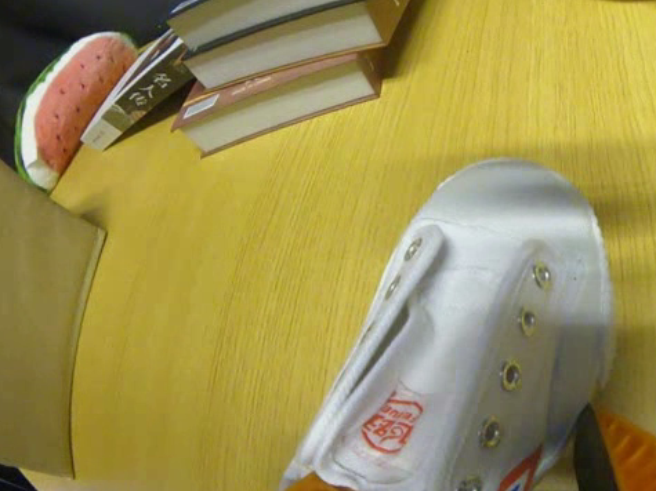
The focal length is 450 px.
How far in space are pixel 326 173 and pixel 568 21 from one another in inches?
8.09

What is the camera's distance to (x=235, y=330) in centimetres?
25.9

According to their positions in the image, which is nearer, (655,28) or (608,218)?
(608,218)

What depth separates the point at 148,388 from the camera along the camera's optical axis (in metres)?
0.288

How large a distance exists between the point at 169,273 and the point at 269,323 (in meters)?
0.121

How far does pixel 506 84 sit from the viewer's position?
242 mm

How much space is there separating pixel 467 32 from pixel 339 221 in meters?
0.191

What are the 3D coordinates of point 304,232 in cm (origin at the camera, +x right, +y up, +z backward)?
(-1.4, 0.8, -26.5)

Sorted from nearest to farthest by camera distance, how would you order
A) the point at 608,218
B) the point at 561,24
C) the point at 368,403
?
the point at 368,403, the point at 608,218, the point at 561,24

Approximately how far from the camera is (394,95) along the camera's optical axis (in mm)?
289

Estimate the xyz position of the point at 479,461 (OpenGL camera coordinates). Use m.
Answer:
(0.033, -0.064, -0.099)

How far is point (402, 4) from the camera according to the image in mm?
270

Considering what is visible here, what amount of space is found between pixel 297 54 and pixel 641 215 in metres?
0.244

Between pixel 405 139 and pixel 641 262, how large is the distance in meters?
0.158

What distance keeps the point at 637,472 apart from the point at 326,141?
0.273 metres

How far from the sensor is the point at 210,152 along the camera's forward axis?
37.2 cm

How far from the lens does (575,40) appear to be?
0.767 ft

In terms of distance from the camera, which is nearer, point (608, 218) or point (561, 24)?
point (608, 218)

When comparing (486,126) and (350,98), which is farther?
(350,98)

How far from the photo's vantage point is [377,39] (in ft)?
0.848

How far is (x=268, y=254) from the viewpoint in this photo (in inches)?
10.75

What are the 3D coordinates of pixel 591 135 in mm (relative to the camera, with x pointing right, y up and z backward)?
(128, 66, -193)

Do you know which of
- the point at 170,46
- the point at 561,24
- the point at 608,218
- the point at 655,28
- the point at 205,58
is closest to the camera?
the point at 608,218
